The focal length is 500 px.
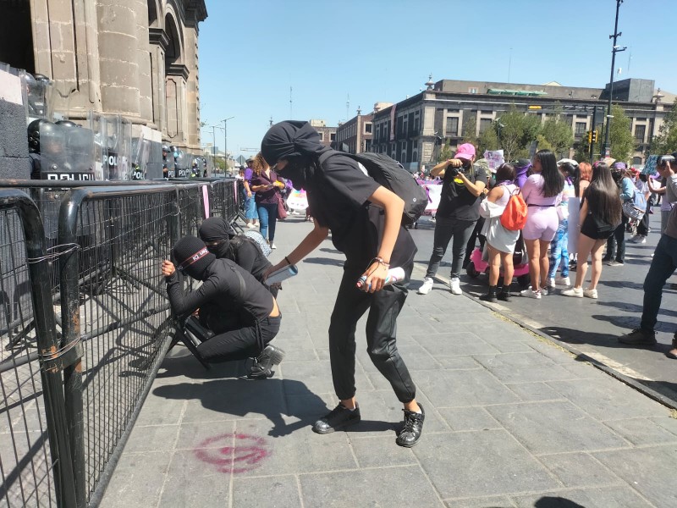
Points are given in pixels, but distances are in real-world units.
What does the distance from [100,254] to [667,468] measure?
3208 millimetres

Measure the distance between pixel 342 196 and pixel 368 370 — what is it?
1940 mm

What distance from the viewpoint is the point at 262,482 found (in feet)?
8.50

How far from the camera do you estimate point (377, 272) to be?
2.50 metres

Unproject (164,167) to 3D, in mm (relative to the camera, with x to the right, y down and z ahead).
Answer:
(-5046, -2517, 14625)

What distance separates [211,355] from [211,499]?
1.45 m

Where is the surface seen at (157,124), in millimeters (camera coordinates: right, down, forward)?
(-6166, -4433, 17203)

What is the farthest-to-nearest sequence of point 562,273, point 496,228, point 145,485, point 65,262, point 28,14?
1. point 28,14
2. point 562,273
3. point 496,228
4. point 145,485
5. point 65,262

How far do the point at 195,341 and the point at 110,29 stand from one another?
9784 millimetres

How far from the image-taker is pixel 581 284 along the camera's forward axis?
7.21 metres

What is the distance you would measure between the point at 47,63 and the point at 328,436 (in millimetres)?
10597

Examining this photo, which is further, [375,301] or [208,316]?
[208,316]

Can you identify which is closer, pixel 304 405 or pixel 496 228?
pixel 304 405

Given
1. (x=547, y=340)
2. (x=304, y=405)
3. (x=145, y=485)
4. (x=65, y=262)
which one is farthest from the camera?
(x=547, y=340)

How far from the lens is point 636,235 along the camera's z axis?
1242 centimetres

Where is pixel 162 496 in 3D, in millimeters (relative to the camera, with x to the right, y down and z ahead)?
(-857, 1184, 2461)

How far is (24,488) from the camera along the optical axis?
8.09 feet

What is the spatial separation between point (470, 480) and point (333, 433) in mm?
876

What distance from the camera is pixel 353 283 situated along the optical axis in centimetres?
292

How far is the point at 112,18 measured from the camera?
11.1 m

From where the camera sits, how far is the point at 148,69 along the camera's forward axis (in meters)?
12.5

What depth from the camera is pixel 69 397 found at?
1947 mm

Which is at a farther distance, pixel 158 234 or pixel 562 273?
pixel 562 273
